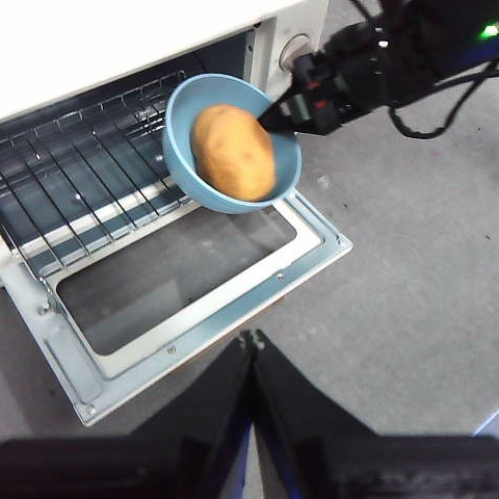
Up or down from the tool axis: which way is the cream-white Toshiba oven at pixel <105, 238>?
down
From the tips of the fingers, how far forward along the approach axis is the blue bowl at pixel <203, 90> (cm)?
33
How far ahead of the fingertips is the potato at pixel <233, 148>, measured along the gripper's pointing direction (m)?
0.31
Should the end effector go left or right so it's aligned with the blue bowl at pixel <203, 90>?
left
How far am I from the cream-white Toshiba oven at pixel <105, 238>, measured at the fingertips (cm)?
38
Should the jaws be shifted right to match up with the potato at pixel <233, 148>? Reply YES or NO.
NO.
